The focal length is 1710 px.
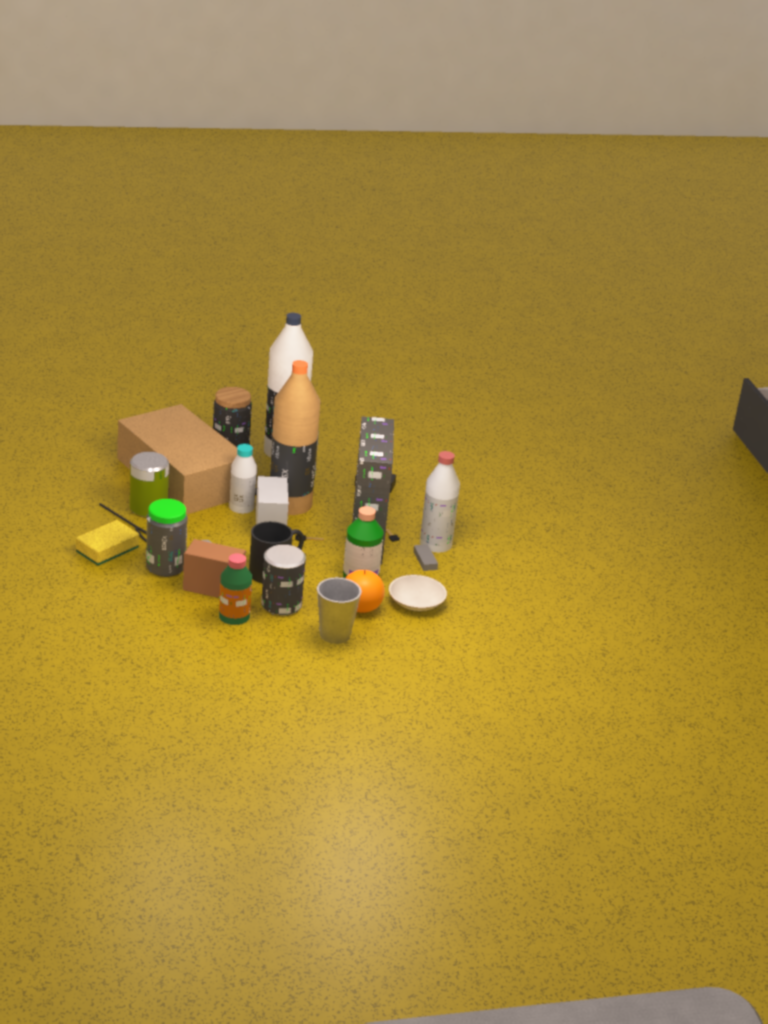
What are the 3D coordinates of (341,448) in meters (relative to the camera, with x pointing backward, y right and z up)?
(-3.637, -0.090, 0.135)

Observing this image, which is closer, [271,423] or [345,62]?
[271,423]

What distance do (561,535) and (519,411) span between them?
52.6cm

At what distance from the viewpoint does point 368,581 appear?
121.24 inches

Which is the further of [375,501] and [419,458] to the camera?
[419,458]

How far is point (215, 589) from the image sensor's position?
122.31 inches

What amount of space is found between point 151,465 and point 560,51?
2.741m

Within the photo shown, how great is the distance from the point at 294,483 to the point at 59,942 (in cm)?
121.3

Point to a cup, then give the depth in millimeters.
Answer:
(337,608), 2975 millimeters

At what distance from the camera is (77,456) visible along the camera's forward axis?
138.17 inches

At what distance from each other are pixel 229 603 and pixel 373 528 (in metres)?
0.310

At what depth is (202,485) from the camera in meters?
3.343

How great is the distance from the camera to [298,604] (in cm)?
308.6

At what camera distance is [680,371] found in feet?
13.493

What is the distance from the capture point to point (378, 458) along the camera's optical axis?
3157 millimetres

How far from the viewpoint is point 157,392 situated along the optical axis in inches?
148.89

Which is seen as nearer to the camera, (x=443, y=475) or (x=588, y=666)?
(x=588, y=666)

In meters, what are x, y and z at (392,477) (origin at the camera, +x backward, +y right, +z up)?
(-3.501, 0.017, 0.070)

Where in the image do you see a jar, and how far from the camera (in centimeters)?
[233, 415], 347.7 centimeters
